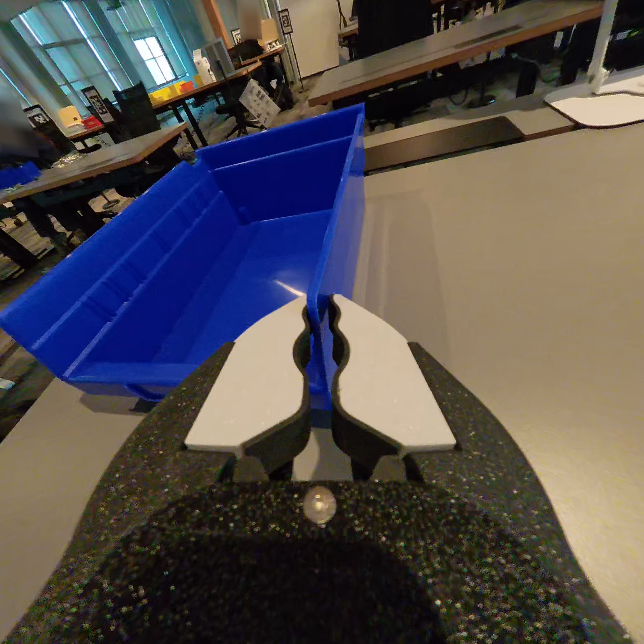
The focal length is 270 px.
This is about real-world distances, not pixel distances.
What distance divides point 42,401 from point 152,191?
9.20 inches

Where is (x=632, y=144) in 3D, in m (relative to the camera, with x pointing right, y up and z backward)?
(0.327, 0.188, -0.285)

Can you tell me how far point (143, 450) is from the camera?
62 millimetres

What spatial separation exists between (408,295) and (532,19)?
1.796 metres

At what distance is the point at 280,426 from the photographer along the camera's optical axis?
0.068 m

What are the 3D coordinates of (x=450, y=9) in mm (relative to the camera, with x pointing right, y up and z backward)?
(1332, 3240, -2799)

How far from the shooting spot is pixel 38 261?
302.3cm

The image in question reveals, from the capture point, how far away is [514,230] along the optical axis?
248mm

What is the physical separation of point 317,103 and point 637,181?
151.4 centimetres

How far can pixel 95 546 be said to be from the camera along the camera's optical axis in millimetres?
47

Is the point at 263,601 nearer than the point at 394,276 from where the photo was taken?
Yes

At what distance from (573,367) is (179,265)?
34.5 centimetres

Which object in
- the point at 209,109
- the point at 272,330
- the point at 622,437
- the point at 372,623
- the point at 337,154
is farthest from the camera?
the point at 209,109

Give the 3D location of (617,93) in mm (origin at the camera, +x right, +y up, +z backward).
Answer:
(389, 301, -355)

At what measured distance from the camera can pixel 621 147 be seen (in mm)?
287

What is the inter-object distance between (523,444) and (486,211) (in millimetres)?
230

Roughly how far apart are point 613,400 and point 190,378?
0.679ft

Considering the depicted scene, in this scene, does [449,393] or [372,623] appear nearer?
[372,623]

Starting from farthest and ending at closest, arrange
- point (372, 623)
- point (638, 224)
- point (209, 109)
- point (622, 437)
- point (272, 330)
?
point (209, 109)
point (638, 224)
point (622, 437)
point (272, 330)
point (372, 623)

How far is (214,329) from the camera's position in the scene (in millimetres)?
265

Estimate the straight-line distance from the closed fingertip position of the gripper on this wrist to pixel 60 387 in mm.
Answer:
298

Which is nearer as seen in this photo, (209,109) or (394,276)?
(394,276)

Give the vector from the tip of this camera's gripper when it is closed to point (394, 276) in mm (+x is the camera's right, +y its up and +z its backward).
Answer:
(68, 32, -106)

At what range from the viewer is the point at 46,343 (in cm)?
18.7

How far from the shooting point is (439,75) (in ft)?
5.106

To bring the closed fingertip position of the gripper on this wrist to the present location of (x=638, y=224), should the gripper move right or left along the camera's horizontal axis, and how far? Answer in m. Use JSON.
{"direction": "right", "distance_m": 0.252}

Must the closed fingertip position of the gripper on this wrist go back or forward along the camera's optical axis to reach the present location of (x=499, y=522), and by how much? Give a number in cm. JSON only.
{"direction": "back", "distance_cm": 9.2}
